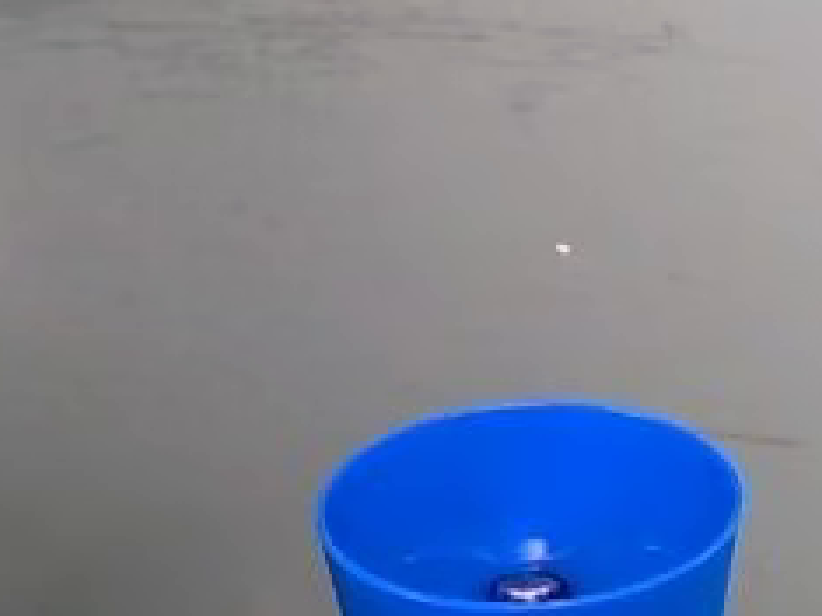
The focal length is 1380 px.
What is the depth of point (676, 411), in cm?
66.6
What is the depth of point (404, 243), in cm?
69.4
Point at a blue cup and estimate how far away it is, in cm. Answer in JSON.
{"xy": [529, 533], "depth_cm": 23.5}
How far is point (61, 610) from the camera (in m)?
0.99
